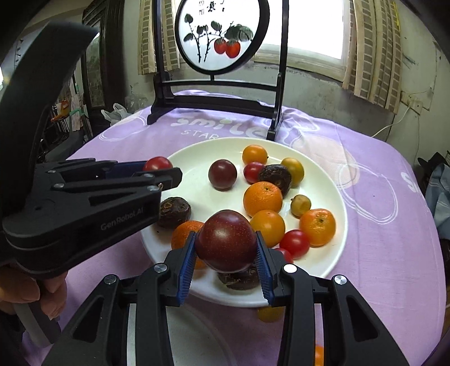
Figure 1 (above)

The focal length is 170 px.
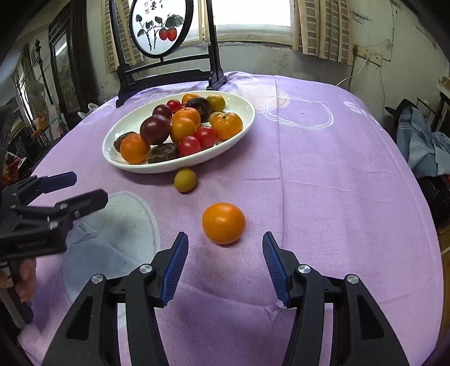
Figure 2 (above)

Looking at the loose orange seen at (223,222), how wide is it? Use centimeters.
Something like 3.6 cm.
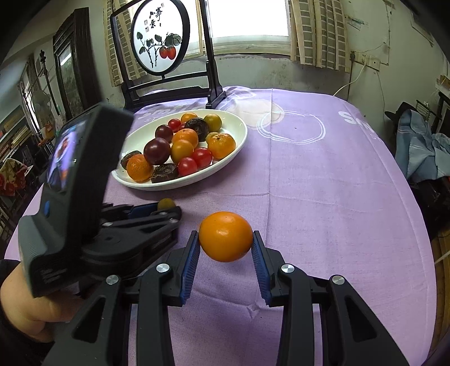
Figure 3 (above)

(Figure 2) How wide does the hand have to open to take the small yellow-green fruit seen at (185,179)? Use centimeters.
Maybe 2.7 cm.
